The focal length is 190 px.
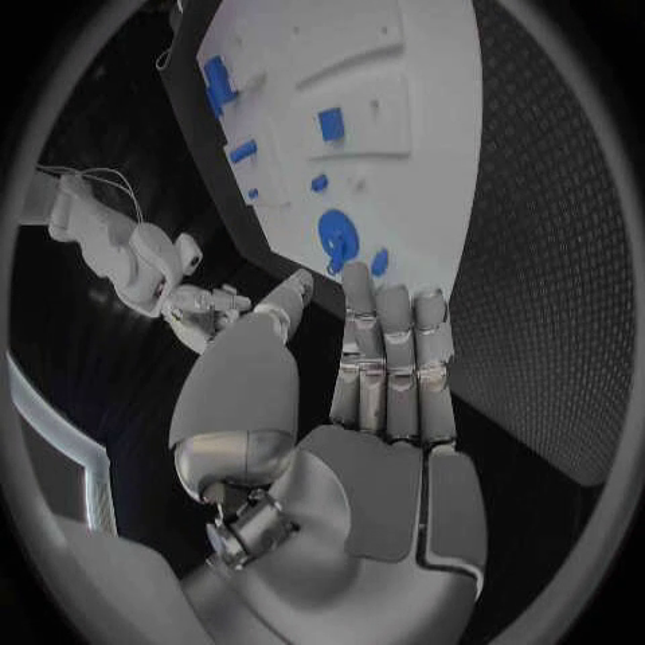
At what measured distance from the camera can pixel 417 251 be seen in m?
0.166

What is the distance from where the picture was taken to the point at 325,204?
0.693 ft

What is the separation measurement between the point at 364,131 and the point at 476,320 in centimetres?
18.2

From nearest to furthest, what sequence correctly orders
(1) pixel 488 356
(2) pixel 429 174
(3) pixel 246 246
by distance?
(2) pixel 429 174 → (1) pixel 488 356 → (3) pixel 246 246

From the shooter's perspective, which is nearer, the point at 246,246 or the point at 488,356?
the point at 488,356

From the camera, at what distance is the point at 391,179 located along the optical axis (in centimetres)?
13.6

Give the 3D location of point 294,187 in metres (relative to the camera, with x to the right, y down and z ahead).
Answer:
(-0.042, -0.151, 0.226)

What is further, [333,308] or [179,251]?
[333,308]

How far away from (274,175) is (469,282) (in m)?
0.263

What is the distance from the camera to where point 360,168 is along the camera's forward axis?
14.8 cm

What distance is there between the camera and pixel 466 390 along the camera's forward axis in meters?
0.223

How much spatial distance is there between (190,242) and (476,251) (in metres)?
0.364

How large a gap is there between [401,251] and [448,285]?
5.7 centimetres

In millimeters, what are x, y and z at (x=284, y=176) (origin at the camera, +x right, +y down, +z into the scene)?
(-58, -165, 223)

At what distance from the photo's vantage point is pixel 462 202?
0.347 feet

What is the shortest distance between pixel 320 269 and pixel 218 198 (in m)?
0.433

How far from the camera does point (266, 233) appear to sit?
379mm

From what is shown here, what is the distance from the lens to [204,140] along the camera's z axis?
12.15 inches

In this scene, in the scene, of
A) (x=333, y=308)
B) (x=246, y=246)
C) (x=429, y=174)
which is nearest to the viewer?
(x=429, y=174)

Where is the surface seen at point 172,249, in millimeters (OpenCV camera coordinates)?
(-231, -90, 211)

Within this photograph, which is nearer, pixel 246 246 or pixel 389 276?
pixel 389 276

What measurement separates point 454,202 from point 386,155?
6.4 centimetres

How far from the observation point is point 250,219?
16.01 inches
